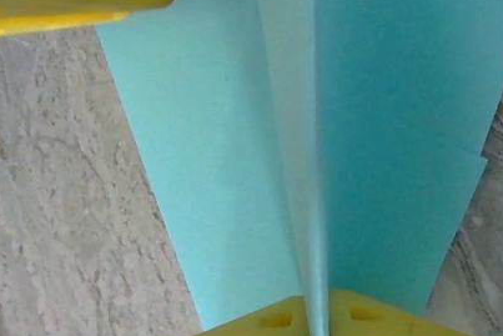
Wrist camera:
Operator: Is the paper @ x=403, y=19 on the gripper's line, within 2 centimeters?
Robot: no
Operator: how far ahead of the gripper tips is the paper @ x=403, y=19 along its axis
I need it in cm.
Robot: 2.3 centimeters or so.
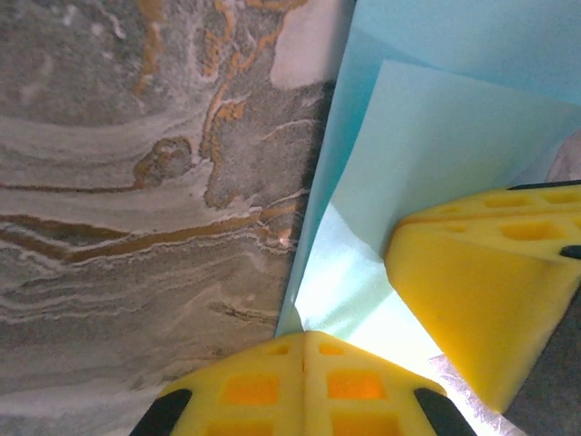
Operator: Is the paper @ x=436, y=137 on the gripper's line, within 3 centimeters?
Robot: no
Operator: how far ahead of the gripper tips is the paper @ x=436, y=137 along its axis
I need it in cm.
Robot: 1.6 centimeters or so.
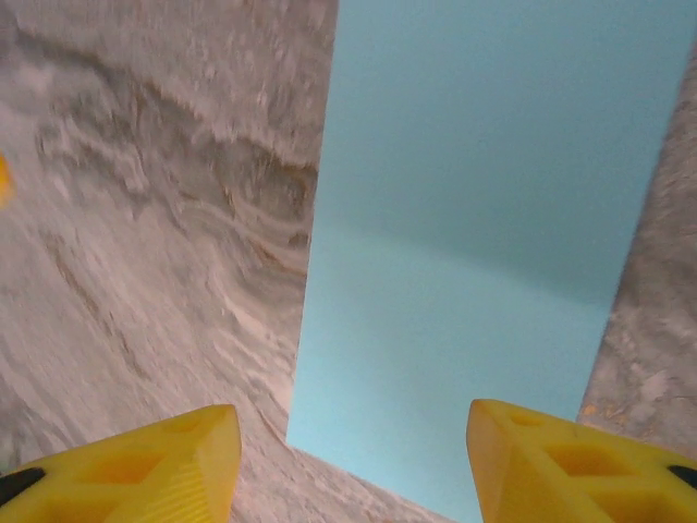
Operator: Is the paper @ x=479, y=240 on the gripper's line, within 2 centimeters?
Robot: no
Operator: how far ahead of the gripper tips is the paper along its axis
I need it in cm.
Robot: 6.1 centimeters or so.
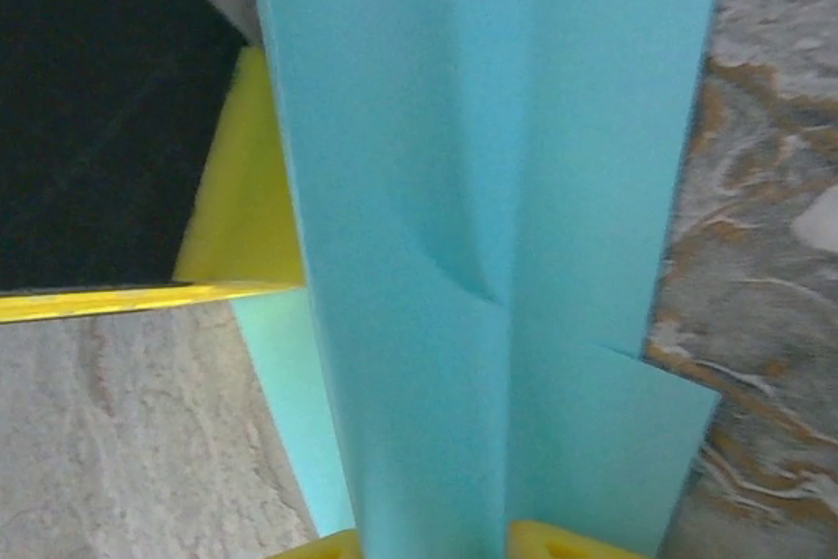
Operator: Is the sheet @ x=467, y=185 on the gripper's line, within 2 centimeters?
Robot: no
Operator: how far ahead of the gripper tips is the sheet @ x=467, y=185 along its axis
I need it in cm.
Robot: 3.6 centimeters or so.
